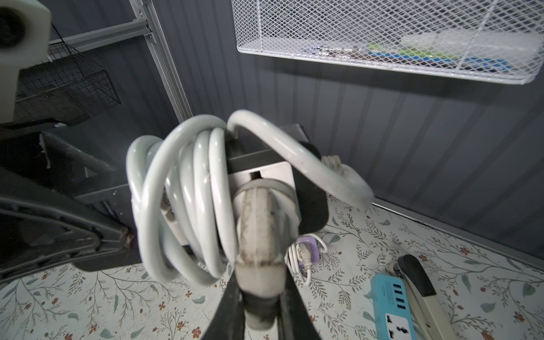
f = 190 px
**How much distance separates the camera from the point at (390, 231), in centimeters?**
about 45.6 cm

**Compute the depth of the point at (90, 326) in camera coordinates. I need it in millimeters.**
about 381 mm

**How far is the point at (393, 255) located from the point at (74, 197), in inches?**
about 20.8 in

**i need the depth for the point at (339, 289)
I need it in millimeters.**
about 386 mm

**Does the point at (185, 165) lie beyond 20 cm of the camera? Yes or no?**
no

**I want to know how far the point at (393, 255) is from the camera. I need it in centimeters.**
about 42.0 cm

